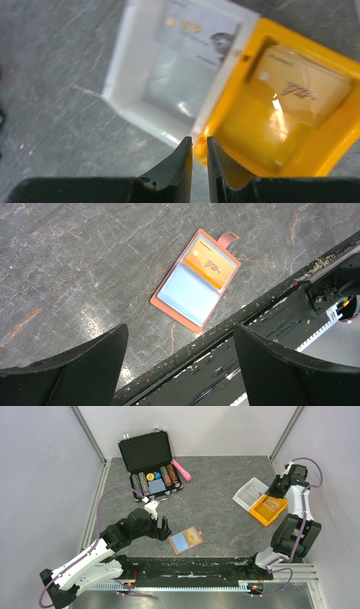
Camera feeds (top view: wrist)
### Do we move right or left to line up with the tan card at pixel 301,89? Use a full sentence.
The lateral correction needed for the tan card at pixel 301,89 is to the right.

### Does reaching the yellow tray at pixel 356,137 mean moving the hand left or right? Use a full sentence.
Measured against the claw, the yellow tray at pixel 356,137 lies right.

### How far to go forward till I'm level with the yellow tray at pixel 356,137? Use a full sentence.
For the fingertips to be even with the yellow tray at pixel 356,137, the arm must advance 1.4cm.

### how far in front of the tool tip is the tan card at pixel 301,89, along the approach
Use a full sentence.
Counting only the direction the gripper points, the tan card at pixel 301,89 is ahead of the jaw tips by 7.4cm.

